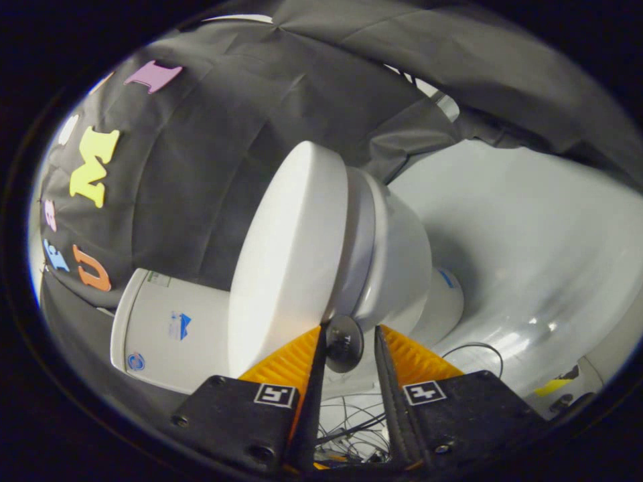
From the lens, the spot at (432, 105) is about 56.6 cm away.
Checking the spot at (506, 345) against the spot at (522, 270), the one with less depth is the spot at (506, 345).
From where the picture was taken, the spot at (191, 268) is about 99.6 cm away.
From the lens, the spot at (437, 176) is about 66.4 cm away.
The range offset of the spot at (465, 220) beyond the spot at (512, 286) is 18.3 cm.
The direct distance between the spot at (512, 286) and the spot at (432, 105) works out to 74.9 cm.
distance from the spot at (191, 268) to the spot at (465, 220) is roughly 122.8 cm
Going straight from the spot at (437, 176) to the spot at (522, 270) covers 49.6 cm.
